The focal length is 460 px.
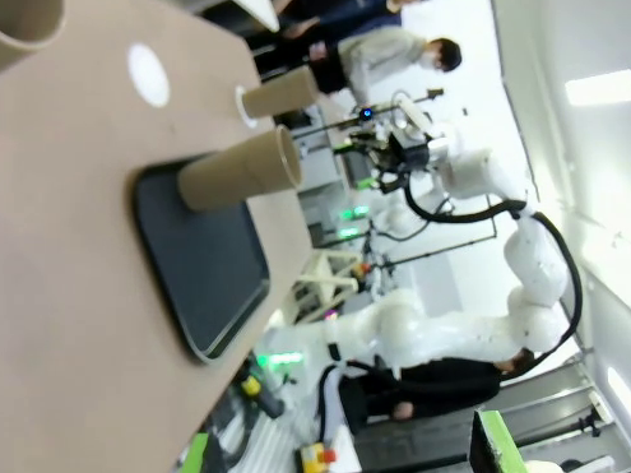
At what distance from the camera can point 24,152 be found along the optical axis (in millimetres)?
356

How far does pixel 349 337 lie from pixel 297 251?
0.239 meters

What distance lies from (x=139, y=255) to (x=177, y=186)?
0.152 m

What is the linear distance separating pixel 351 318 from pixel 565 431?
22.65 inches

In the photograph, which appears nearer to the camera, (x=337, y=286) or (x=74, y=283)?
(x=74, y=283)

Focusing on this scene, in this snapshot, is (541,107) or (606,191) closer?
(606,191)

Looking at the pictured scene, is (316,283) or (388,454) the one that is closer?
(316,283)

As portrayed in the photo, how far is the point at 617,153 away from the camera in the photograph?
2.803 meters

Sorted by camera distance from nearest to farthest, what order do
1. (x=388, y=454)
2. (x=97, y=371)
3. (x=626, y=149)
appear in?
(x=97, y=371) → (x=626, y=149) → (x=388, y=454)

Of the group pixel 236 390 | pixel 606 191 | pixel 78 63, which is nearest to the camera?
pixel 78 63

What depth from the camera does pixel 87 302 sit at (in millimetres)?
397

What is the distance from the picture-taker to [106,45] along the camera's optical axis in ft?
1.692

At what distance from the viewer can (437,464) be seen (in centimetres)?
73.4

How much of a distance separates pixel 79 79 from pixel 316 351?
2.714 ft

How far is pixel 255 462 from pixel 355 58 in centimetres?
201.8

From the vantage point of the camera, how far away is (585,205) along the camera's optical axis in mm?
3610

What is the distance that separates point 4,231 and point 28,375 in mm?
118

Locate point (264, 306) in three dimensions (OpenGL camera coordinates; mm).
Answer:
(-90, -124, -811)

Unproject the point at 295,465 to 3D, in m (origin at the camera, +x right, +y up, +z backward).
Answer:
(-0.052, -0.591, -1.096)

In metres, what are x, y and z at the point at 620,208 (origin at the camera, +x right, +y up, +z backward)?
(2.302, 0.241, -2.980)

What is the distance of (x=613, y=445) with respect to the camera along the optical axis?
3093 mm

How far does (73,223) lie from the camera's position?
1.328 feet

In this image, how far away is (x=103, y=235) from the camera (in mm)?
445
